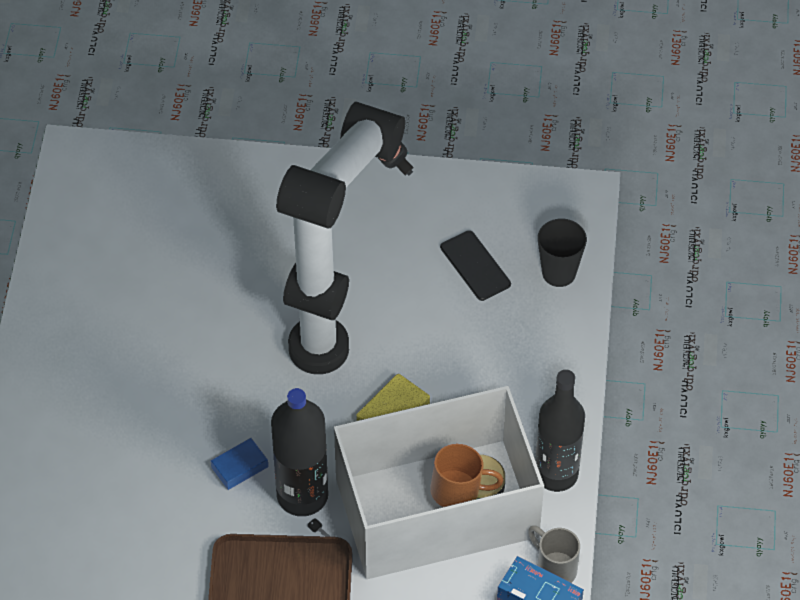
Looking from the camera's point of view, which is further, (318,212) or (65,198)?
(65,198)

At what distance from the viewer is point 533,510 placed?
423.5 centimetres

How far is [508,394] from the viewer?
4276 mm

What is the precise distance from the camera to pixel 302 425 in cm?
413.2

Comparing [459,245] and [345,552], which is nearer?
[345,552]

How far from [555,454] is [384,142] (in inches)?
23.79

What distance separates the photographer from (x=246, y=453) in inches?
172.36

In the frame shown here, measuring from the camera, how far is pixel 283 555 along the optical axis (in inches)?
169.06

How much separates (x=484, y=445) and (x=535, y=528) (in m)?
0.226

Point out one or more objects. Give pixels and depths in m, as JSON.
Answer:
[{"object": "cup", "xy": [561, 250], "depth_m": 4.617}, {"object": "block", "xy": [239, 463], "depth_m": 4.367}]

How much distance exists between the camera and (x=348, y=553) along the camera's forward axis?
429.6cm

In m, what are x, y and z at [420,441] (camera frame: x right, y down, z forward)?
(0.035, 0.239, 4.346)

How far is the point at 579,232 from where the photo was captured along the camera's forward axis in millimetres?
4558

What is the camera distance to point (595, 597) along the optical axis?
16.694 ft

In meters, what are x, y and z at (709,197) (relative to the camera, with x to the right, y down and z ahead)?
(0.678, -0.225, 5.645)

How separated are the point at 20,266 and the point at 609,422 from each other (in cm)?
134.7

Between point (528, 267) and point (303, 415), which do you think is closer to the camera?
point (303, 415)

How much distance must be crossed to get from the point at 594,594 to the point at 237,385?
100.0cm
